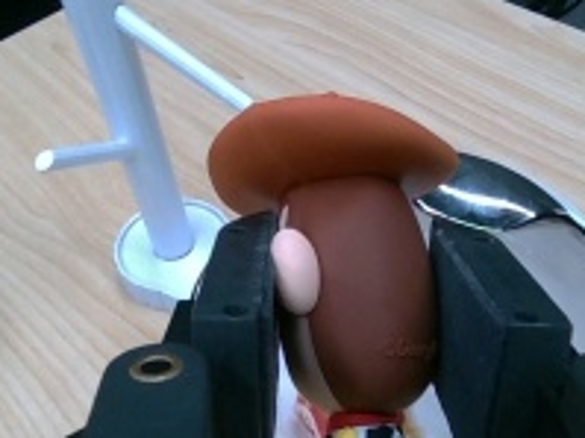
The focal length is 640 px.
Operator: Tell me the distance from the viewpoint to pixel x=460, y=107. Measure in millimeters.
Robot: 379 mm
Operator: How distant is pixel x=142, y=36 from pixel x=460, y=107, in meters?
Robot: 0.220 m
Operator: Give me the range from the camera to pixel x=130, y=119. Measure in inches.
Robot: 9.6 in
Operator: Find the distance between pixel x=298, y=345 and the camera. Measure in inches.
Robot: 3.7 in
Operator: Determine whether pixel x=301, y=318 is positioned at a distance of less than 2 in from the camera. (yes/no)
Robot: no
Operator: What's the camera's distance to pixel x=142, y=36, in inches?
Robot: 8.6 in
